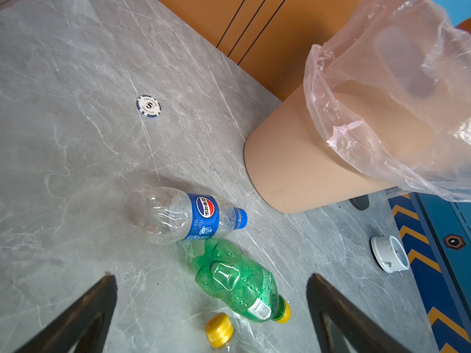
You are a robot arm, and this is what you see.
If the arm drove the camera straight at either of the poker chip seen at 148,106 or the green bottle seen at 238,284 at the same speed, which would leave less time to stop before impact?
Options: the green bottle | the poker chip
the green bottle

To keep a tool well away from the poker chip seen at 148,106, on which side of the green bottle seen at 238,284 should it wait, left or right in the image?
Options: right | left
right

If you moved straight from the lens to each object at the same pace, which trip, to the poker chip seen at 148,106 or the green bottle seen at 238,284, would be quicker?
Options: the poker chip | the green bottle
the green bottle

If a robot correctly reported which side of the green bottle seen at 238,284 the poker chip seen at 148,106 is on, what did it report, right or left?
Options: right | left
left

